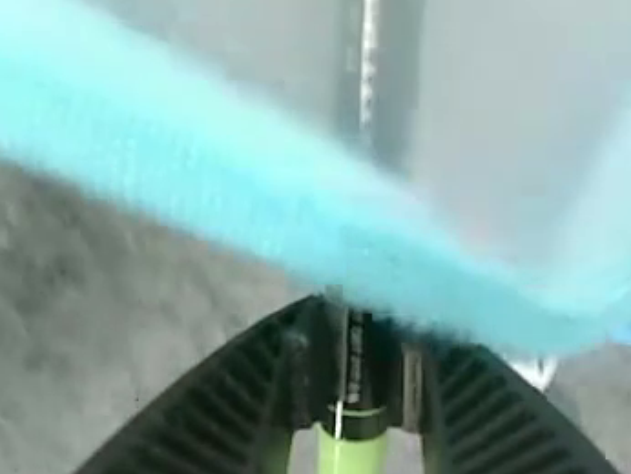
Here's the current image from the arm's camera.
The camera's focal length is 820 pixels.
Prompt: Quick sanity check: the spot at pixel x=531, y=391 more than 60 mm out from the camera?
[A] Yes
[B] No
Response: [A]

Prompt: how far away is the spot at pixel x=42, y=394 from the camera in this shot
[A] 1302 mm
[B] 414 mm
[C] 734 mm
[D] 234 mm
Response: [D]

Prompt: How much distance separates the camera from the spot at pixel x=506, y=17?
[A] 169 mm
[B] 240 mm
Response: [A]

